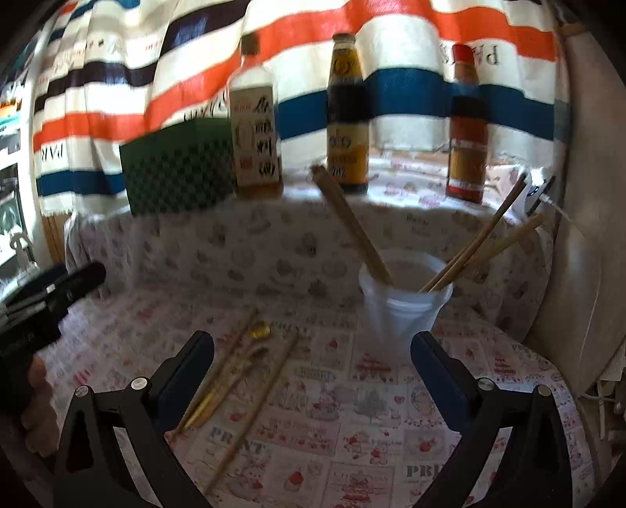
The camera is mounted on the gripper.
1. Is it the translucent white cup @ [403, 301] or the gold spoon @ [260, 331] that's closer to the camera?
the translucent white cup
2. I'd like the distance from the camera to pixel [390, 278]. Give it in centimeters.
around 20.2 centimeters
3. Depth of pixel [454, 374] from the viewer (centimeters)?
around 6.7 centimeters
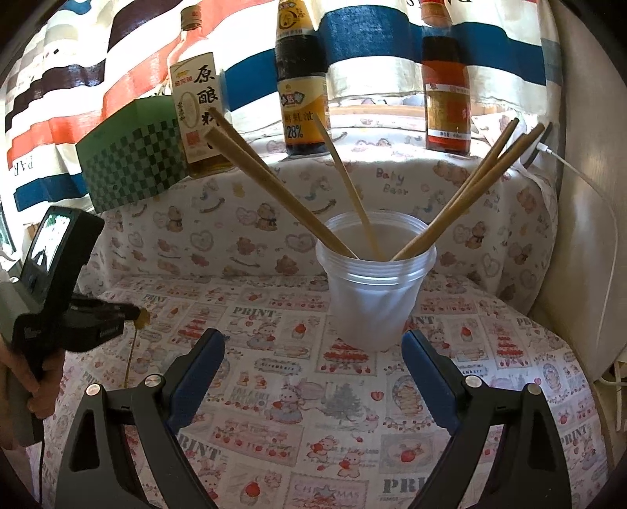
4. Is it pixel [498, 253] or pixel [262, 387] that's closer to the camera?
pixel [262, 387]
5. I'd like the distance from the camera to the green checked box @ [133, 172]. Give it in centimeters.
around 22.8 centimeters
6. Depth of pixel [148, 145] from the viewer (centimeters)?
around 21.3 centimeters
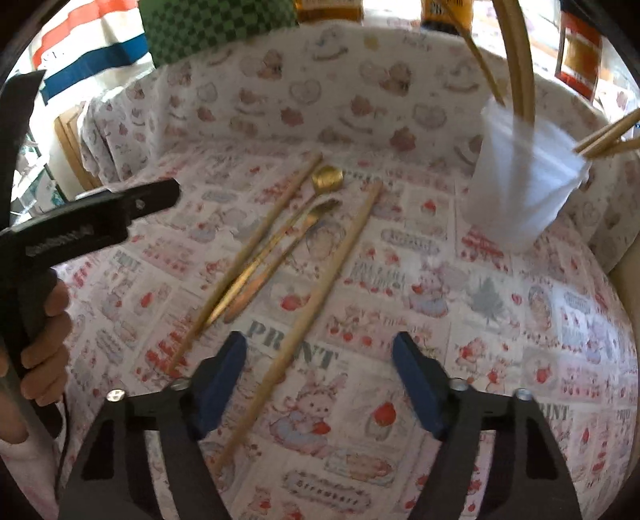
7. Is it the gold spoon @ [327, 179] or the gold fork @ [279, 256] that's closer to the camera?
the gold fork
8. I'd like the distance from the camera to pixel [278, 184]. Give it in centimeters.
around 21.6 centimeters
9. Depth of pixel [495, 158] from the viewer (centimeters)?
around 12.4 centimeters
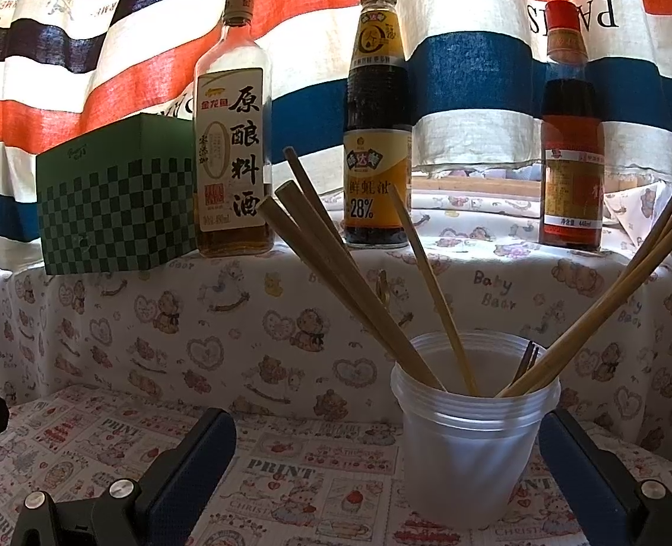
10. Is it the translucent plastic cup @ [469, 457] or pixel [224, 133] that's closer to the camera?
the translucent plastic cup @ [469, 457]
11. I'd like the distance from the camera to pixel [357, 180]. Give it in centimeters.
around 29.2 centimeters
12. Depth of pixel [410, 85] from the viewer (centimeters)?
around 27.2 centimeters
